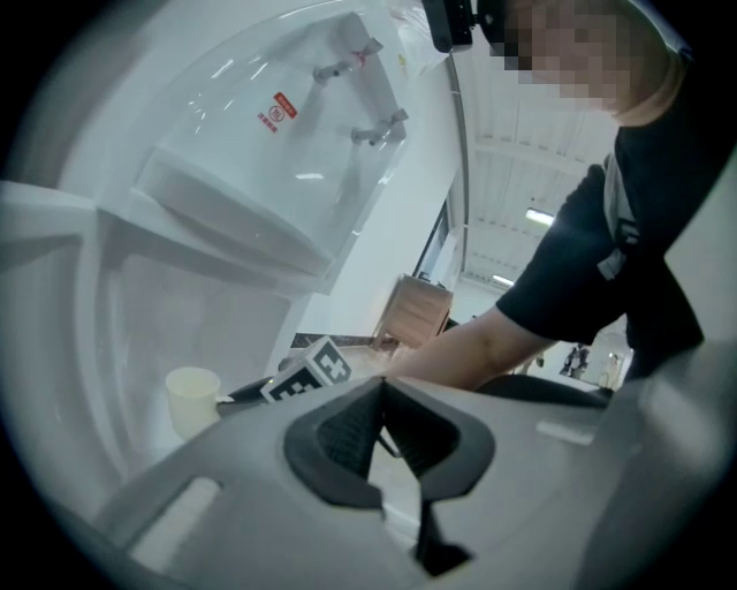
The image puts point (x=375, y=362) at a depth of 1.28 metres.
Looking through the camera, point (x=522, y=261) is about 3.76 metres away.
The distance from the camera to point (x=278, y=309) is 0.27 metres.
The distance of point (x=498, y=167) from point (x=416, y=318) is about 2.61 metres.
The estimated depth of point (x=460, y=181) from the camera is 2.32 metres.
The range from the camera to point (x=416, y=318) is 1.43 metres.
